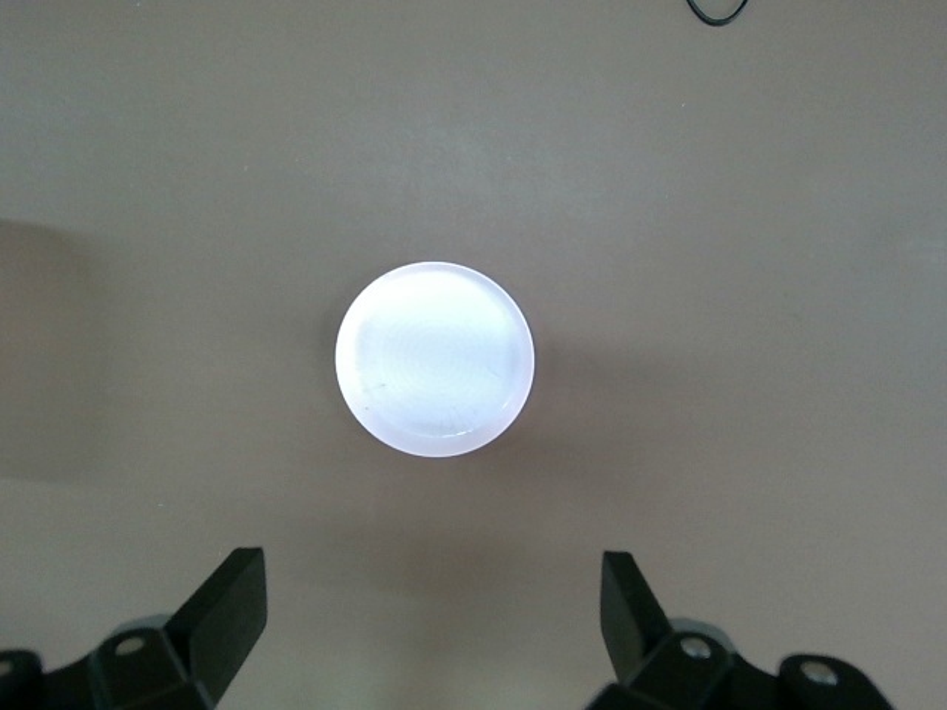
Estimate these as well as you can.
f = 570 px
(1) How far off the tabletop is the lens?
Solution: It's 54cm up.
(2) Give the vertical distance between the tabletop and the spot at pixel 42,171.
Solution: Its height is 0cm.
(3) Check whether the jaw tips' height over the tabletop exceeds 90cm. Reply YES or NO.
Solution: NO
